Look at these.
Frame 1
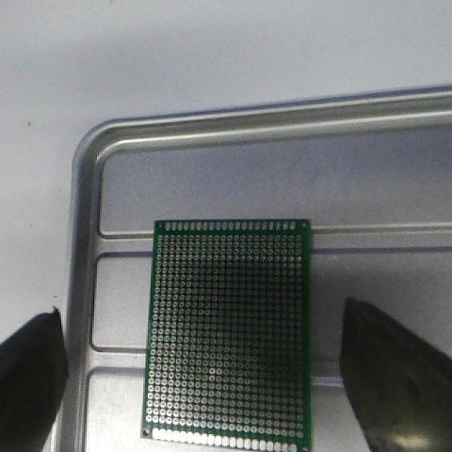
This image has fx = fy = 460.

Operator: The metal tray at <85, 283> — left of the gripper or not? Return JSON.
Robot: {"result": true}
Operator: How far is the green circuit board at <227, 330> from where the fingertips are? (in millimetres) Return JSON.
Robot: {"result_mm": 59}
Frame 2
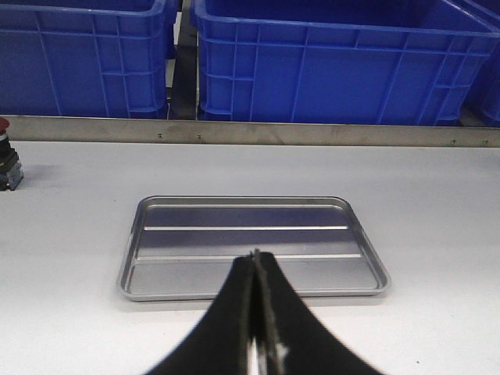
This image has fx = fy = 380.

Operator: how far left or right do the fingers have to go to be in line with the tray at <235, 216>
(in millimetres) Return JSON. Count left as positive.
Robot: {"left_mm": 19}
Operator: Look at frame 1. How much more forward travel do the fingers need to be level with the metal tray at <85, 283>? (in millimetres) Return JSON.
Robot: {"result_mm": 71}
